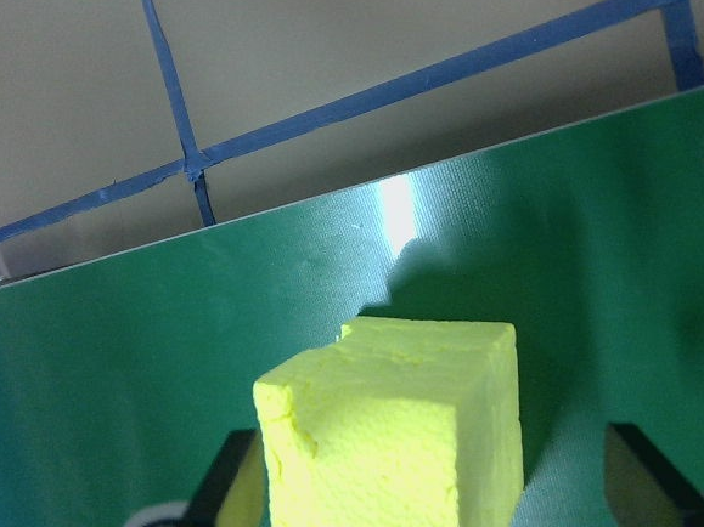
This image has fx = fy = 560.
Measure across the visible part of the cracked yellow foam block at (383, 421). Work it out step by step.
Actual size ≈ 7.9 cm
Edge pixels: (259, 421), (518, 421)
Size in the image = 518 - 259 = 259 px
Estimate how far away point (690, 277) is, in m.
0.155
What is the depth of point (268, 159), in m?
0.291
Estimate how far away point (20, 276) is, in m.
0.397
